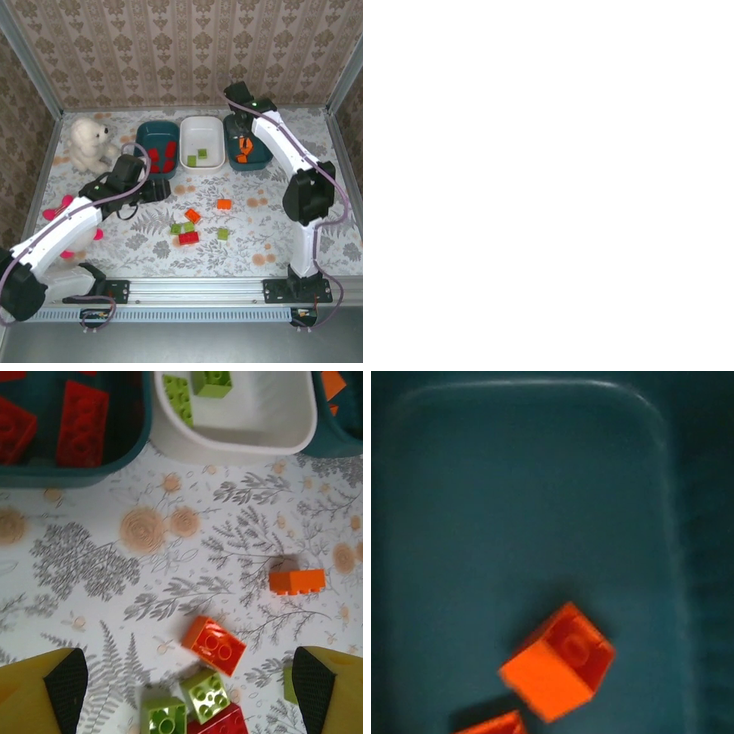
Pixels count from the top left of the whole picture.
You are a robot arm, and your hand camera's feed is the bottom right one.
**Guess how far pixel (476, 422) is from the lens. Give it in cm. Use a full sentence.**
The camera sees pixel (476, 422) at a depth of 22.7 centimeters.

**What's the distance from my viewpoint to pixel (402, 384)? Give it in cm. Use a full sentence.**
Seen from the camera, pixel (402, 384) lies at a depth of 21.1 centimeters.

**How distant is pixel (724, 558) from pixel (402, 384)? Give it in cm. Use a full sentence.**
The straight-line distance between pixel (402, 384) and pixel (724, 558) is 15.3 centimeters.

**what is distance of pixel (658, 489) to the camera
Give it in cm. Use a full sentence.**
In this image, the depth of pixel (658, 489) is roughly 24.0 centimeters.

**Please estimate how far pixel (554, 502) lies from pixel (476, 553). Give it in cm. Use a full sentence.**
Pixel (554, 502) and pixel (476, 553) are 4.3 centimeters apart.

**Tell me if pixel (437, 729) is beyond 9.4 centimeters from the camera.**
yep

